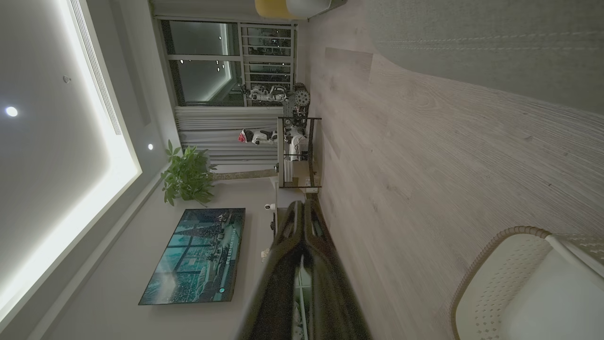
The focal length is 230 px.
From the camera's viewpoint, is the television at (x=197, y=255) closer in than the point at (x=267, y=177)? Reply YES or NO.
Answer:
YES
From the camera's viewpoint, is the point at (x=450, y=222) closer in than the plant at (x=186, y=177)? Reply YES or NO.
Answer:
YES
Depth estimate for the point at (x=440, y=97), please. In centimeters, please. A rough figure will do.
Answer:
Close to 67 cm.
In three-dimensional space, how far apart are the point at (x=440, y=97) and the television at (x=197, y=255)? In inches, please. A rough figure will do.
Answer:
I'd say 92 in.
